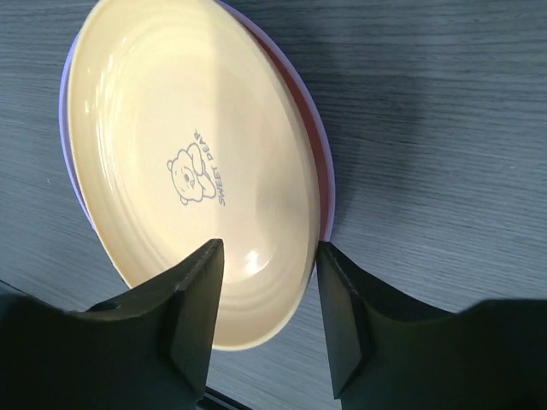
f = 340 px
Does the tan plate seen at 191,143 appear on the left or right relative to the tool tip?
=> left
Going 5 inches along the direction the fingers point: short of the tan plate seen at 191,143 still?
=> no
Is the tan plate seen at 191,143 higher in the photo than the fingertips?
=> yes
